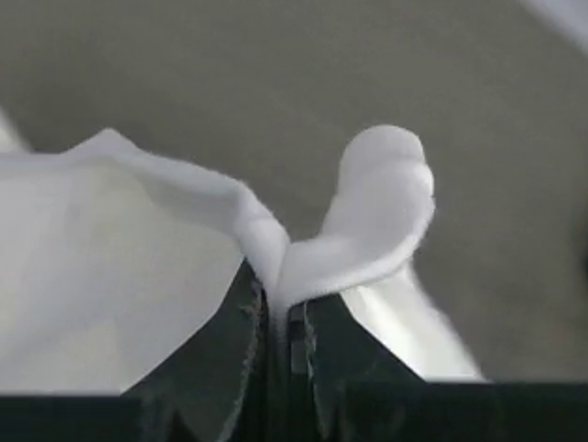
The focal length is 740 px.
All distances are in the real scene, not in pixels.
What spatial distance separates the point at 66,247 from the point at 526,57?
45.1 cm

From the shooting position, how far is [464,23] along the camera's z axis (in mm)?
626

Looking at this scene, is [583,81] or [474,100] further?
[583,81]

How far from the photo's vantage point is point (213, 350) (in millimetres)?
94

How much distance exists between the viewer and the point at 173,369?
89 millimetres

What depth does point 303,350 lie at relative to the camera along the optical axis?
96 mm

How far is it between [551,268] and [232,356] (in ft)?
2.063

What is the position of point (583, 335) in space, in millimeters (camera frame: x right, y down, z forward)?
(271, 107, 693)

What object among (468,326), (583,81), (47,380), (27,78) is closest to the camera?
(47,380)

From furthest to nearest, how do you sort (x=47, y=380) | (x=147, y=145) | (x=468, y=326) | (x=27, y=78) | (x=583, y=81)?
(x=583, y=81) → (x=468, y=326) → (x=147, y=145) → (x=27, y=78) → (x=47, y=380)

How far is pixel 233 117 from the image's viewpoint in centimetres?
50.8

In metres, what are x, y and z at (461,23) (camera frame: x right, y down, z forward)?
(0.144, -0.169, 0.623)

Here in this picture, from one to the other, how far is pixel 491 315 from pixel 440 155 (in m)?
0.144

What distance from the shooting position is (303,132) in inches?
21.15

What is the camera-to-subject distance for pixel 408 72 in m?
0.591

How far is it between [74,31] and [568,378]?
0.520m

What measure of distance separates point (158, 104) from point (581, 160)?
1.397 feet

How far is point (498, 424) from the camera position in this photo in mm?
33

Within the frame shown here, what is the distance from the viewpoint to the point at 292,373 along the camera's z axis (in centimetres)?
8.7

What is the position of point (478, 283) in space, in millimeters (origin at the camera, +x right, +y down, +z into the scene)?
(155, 52, 624)

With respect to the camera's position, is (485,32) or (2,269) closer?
(2,269)

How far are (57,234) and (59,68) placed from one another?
0.338 feet

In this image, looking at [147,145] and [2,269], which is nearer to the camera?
[2,269]
